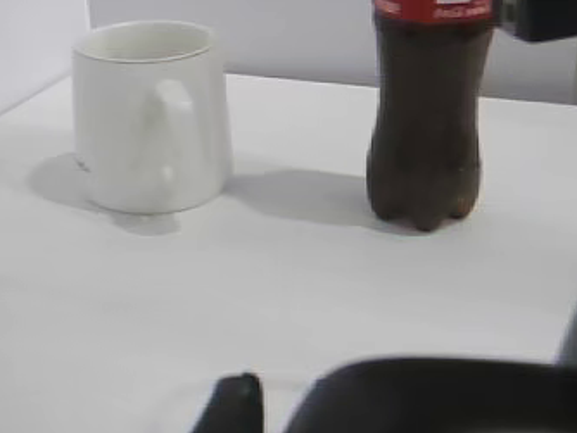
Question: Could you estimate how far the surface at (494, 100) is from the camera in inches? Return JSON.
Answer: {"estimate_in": 25.4}

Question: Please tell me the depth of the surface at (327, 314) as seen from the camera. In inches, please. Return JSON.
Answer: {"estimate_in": 15.3}

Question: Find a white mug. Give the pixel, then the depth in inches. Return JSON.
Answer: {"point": [152, 116], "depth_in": 17.5}

